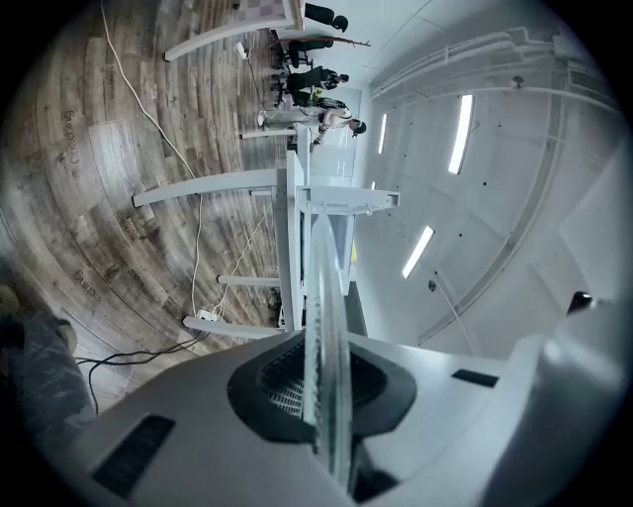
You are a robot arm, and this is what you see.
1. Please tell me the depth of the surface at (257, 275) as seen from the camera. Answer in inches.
It's about 79.4 inches away.
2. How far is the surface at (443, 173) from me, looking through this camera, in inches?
The camera is 106.7 inches from the surface at (443, 173).
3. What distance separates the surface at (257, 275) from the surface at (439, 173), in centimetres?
My estimate is 455.9 centimetres.
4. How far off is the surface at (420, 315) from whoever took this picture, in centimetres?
The camera is 317.5 centimetres from the surface at (420, 315).
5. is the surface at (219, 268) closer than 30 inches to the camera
no
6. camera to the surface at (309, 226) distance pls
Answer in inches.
It's roughly 26.4 inches from the lens.
